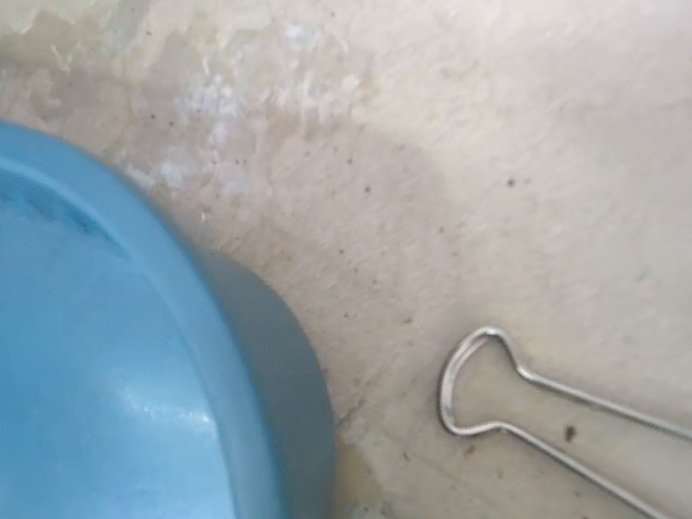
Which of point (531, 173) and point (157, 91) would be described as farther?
point (157, 91)

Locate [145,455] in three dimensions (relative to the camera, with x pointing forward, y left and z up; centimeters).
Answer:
(12.4, 5.1, -4.6)

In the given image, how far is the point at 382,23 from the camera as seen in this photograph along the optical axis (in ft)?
0.40

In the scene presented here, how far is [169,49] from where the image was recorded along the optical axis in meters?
0.14

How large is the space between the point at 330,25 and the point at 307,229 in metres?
0.04

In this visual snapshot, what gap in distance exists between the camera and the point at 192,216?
0.13 meters

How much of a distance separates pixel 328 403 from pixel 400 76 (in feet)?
0.22

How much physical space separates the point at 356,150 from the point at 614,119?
0.05m

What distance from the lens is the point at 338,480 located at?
11.5cm

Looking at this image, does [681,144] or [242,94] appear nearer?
[681,144]

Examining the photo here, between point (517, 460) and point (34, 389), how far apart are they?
12.3cm

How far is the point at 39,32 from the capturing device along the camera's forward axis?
14.7 cm

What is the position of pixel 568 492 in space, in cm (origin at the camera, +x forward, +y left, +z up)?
(10.4, -4.1, -4.1)

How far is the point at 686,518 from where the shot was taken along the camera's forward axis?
0.328ft

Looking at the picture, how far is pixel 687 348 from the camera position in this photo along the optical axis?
0.10 meters

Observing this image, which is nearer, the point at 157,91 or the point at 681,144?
the point at 681,144

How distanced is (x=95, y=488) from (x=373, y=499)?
0.245ft

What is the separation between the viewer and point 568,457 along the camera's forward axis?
0.10m

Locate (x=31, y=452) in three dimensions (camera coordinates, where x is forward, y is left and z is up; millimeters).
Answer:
(133, 89, -51)

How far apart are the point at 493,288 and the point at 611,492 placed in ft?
0.13

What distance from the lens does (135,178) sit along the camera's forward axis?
135 mm
